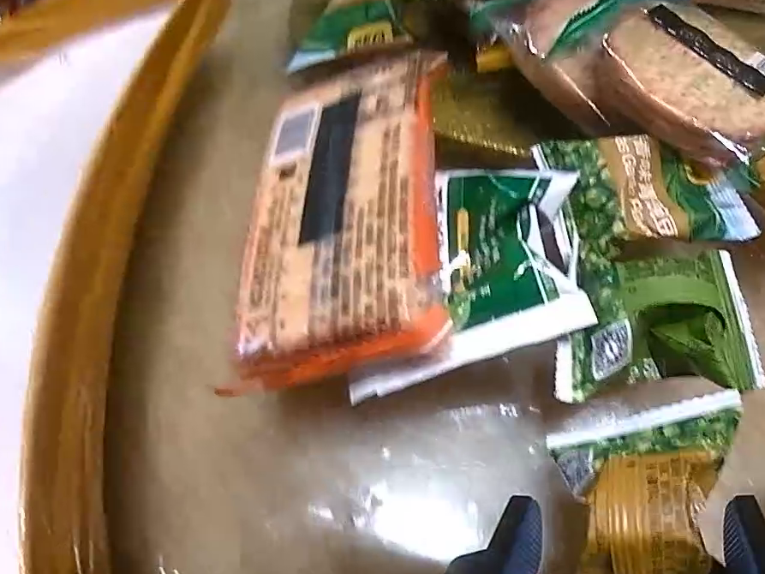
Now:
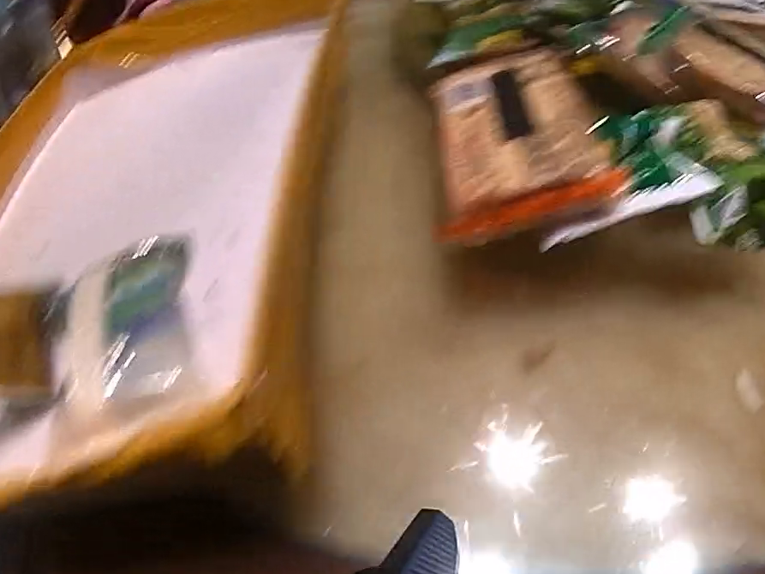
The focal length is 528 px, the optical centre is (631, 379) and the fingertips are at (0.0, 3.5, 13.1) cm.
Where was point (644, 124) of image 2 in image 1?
[525, 183]
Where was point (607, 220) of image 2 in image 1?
[432, 370]
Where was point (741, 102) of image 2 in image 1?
[685, 139]
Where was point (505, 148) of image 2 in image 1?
[296, 259]
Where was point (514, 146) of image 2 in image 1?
[307, 257]
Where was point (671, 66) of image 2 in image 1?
[597, 75]
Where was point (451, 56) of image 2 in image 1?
[310, 58]
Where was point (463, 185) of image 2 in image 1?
[241, 322]
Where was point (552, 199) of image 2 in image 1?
[341, 356]
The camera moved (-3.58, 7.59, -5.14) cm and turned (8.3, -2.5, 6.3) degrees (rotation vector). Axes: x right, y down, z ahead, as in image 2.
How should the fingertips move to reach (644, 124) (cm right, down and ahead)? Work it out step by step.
Match in image 1: (525, 183)
Lens distortion: too large to triangulate
Depth by eye ≈ 20.1 cm
Right of the camera ≈ 0.5 cm
Down from the camera ≈ -10.6 cm
From the fingertips = (right, down, depth) - fingertips = (0.5, -10.6, 20.1) - (0.0, 3.5, 13.1) = (0.5, -14.1, 7.0) cm
Would the fingertips close on that exact spot? no
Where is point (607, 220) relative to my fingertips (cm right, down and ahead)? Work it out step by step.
Match in image 1: (432, 370)
Lens distortion: small
Corrected for the turn = (432, 370) rotated by (-8.3, 2.5, -6.3) degrees = (460, 467)
Disparity in y = 467 - 220 = 247 px
Pixels from centre = 467 - 379 = 88 px
Depth = (focal length × move down - pixels from centre × move ahead) / disparity = (528 × 7.59 - 88 × (-5.14)) / 247 = (4007.52 - (-452.32)) / 247 = 4459.84 / 247 = 18.1 cm
Right of the camera ≈ -0.9 cm
Down from the camera ≈ -5.6 cm
From the fingertips = (right, down, depth) - fingertips = (-0.9, -5.6, 18.1) - (0.0, 3.5, 13.1) = (-0.9, -9.1, 5.0) cm
Would the fingertips close on that exact spot? no
